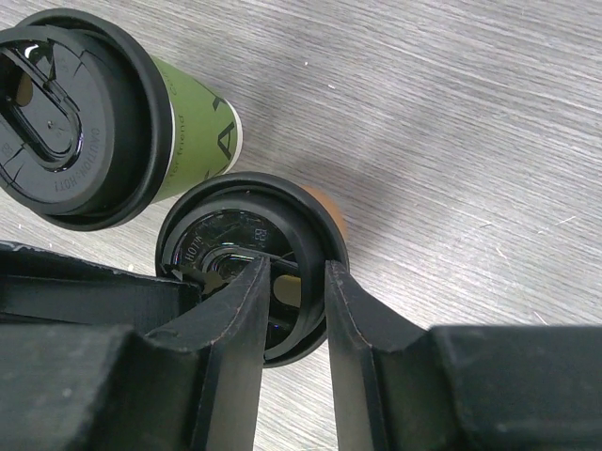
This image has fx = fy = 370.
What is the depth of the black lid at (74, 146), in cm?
13.7
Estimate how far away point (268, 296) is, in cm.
13.3
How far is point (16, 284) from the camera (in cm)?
12.2
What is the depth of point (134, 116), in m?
0.14
